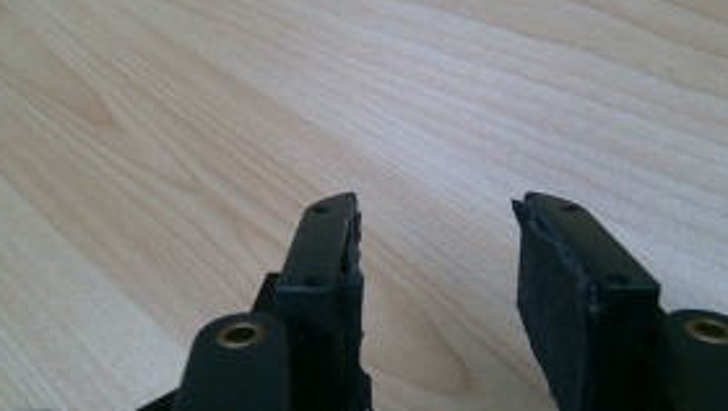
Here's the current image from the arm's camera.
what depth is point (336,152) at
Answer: 6.8 inches
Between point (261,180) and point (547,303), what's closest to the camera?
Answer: point (547,303)
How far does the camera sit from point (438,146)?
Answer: 6.5 inches
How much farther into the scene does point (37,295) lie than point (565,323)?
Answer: 4.0 inches
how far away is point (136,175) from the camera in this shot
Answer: 7.5 inches
